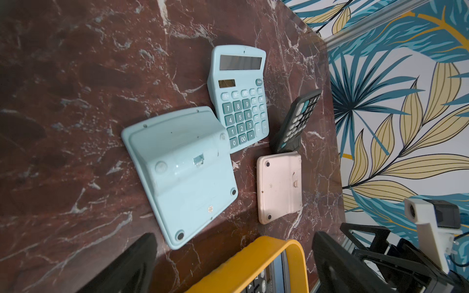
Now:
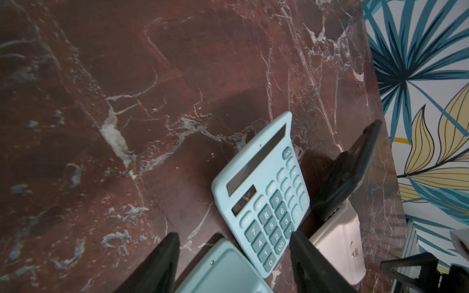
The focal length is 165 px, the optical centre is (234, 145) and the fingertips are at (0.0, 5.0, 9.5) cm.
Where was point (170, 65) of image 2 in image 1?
out of view
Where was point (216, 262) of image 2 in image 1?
[200, 111]
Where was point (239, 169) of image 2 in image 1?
[230, 53]
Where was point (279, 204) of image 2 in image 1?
[247, 109]
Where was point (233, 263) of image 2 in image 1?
[210, 118]
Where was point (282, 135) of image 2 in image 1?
[258, 65]
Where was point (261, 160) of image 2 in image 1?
[242, 68]
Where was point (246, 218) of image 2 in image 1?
[225, 94]
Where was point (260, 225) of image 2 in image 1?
[232, 110]
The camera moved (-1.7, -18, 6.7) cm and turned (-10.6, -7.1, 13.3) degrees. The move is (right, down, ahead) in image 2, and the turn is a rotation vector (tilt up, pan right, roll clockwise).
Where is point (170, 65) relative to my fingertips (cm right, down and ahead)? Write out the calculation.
Match in image 1: out of view, so can't triangulate
Depth ≈ 15.6 cm
Right of the camera ≈ -6.1 cm
Down from the camera ≈ -7.2 cm
From the fingertips = (right, down, depth) − fingertips = (-6.1, -7.2, 15.6) − (0.0, 5.0, 9.5) = (-6.1, -12.2, 6.1) cm
Between the fingers? no
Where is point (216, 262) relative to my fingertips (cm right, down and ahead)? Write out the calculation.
Match in image 1: (200, 111)
Lens distortion: small
With the camera's turn undone = (200, 111) rotated by (10.6, 7.1, -13.3) degrees = (209, 86)
Disparity in y = 86 − 262 = -176 px
Pixels from centre = 86 − 145 = -59 px
Depth = (focal length × move down − pixels from centre × move ahead) / disparity = (165 × (-18) − (-59) × 6.7) / (-176) = (-2970 − (-395.3)) / (-176) = -2574.7 / (-176) = 14.6 cm
Right of the camera ≈ -1.6 cm
Down from the camera ≈ 9.7 cm
From the fingertips = (right, down, depth) − fingertips = (-1.6, 9.7, 14.6) − (0.0, 5.0, 9.5) = (-1.6, 4.7, 5.1) cm
Between the fingers? no
